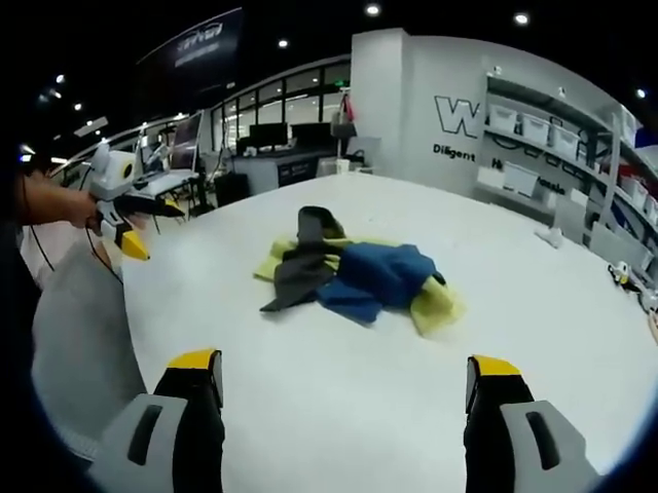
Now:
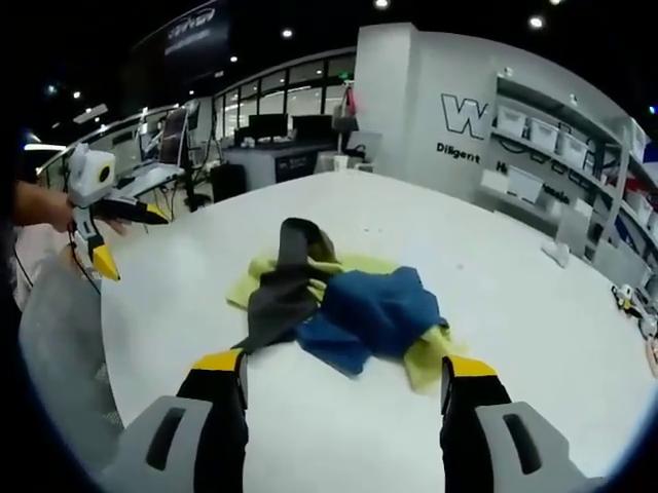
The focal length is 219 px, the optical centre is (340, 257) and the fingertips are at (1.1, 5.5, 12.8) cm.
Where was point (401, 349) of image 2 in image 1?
[407, 301]
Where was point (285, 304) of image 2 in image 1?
[307, 271]
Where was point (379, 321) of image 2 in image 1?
[388, 278]
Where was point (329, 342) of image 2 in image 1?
[346, 299]
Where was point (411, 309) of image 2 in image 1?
[413, 266]
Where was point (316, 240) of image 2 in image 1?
[328, 225]
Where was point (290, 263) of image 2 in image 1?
[308, 241]
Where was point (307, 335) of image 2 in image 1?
[327, 295]
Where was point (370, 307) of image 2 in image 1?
[379, 266]
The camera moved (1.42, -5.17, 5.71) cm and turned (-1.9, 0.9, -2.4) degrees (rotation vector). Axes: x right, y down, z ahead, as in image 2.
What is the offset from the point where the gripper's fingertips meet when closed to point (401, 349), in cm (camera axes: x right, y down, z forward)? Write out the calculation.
Match in image 1: (407, 301)
Lens distortion: too large to triangulate
Depth ≈ 23.1 cm
Right of the camera ≈ 7.0 cm
Down from the camera ≈ 10.8 cm
From the fingertips = (right, down, depth) − fingertips = (7.0, 10.8, 23.1) − (1.1, 5.5, 12.8) = (5.9, 5.3, 10.3) cm
Between the fingers? no
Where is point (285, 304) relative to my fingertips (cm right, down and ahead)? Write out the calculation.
Match in image 1: (307, 271)
Lens distortion: small
With the camera's turn undone = (307, 271) rotated by (1.9, -0.9, 2.4) degrees = (303, 262)
Parallax in y = 262 − 304 = -42 px
Pixels from centre = 262 − 257 = 5 px
Depth = (focal length × move down − pixels from centre × move ahead) / parallax = (219 × (-5.17) − 5 × 5.71) / (-42) = (-1132.23 − 28.55) / (-42) = -1160.78 / (-42) = 27.6 cm
Right of the camera ≈ -7.3 cm
Down from the camera ≈ 6.2 cm
From the fingertips = (right, down, depth) − fingertips = (-7.3, 6.2, 27.6) − (1.1, 5.5, 12.8) = (-8.4, 0.7, 14.8) cm
Between the fingers? no
